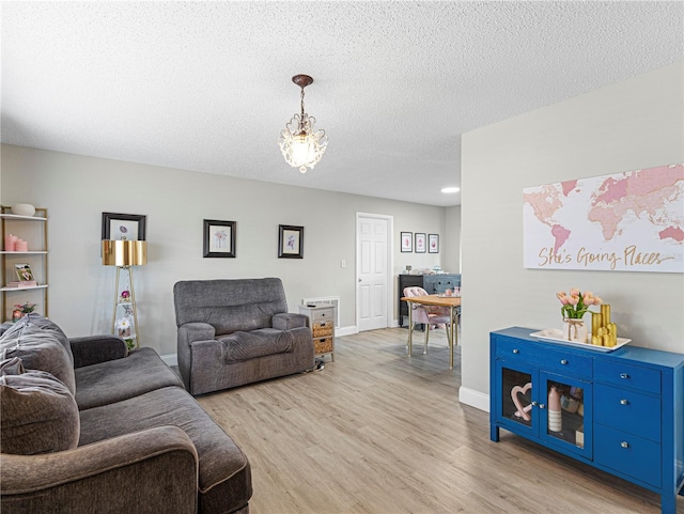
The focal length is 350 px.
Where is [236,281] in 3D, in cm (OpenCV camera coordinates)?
(-129, 30, 430)

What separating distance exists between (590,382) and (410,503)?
1.22 metres

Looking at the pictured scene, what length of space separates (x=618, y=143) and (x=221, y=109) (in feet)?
8.96

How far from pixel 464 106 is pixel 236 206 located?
3.23 meters

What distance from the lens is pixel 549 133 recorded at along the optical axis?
8.42 feet

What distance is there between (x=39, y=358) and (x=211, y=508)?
1.16m

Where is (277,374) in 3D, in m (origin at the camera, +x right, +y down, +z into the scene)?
(-0.68, 1.24, 3.71)

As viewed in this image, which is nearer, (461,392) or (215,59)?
(215,59)

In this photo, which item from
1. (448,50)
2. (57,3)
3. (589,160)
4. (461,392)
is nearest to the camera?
(57,3)

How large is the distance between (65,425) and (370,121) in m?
2.69

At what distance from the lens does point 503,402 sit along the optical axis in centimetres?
244

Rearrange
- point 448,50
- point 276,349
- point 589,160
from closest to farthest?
point 448,50 < point 589,160 < point 276,349

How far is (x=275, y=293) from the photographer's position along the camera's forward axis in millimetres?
4480

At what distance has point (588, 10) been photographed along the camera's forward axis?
5.21 feet

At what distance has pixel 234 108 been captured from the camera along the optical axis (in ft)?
8.65

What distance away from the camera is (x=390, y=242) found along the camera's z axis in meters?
6.61

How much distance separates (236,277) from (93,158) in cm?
209

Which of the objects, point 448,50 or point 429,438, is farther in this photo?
point 429,438

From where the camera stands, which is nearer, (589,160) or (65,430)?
(65,430)

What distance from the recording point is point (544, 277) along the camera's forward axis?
8.45 ft

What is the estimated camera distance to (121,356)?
9.78 ft

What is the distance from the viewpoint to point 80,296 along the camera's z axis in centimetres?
374

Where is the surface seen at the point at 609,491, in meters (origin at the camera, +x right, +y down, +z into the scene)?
(1.47, 1.28, 1.92)
